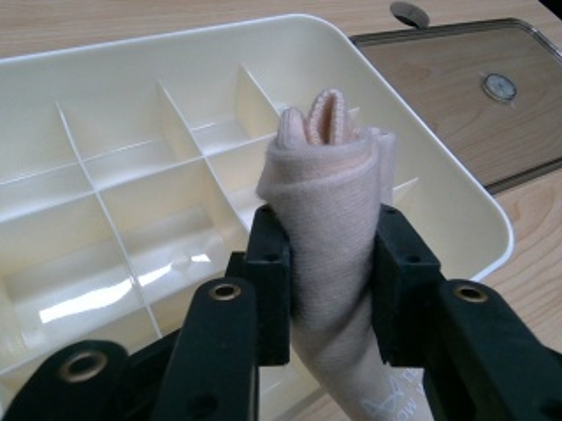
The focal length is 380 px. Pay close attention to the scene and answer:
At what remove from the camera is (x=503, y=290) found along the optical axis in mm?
266

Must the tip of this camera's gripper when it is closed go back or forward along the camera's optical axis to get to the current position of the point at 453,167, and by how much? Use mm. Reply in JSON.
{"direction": "forward", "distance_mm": 97}

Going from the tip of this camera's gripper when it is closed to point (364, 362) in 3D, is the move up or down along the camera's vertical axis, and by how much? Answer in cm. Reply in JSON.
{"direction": "down", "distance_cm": 2.8}

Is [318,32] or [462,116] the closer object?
[318,32]

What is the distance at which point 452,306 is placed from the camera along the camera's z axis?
0.201 ft

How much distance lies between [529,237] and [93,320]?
312 mm

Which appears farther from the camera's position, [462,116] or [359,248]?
[462,116]

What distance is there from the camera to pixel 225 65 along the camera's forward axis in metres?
0.25

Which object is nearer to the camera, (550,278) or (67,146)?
(67,146)

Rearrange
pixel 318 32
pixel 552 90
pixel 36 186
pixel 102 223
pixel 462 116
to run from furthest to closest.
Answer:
pixel 552 90 → pixel 462 116 → pixel 318 32 → pixel 36 186 → pixel 102 223

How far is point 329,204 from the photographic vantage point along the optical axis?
0.08m

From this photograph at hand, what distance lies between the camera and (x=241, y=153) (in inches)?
8.84

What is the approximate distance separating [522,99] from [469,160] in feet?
0.44

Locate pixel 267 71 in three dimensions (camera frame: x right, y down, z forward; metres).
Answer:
(-0.009, -0.100, 0.272)

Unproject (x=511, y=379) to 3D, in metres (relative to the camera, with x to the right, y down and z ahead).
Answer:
(0.029, 0.021, 0.047)

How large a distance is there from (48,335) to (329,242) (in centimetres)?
17.6

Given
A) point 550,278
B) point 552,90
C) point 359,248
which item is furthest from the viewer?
point 552,90

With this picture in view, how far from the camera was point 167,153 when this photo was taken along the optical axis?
10.21 inches

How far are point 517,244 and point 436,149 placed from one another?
134 millimetres

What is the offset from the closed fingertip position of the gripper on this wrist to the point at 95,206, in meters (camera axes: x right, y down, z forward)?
(-0.104, -0.010, 0.079)

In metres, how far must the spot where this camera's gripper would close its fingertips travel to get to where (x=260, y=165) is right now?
0.14

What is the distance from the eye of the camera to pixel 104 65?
0.677ft

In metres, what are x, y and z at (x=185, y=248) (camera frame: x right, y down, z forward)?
(-0.057, 0.022, 0.228)

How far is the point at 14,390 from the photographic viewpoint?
151 mm

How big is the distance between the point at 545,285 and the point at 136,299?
0.927 ft

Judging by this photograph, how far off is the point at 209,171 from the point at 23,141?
0.349ft

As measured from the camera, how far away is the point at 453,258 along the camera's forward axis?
0.22 m
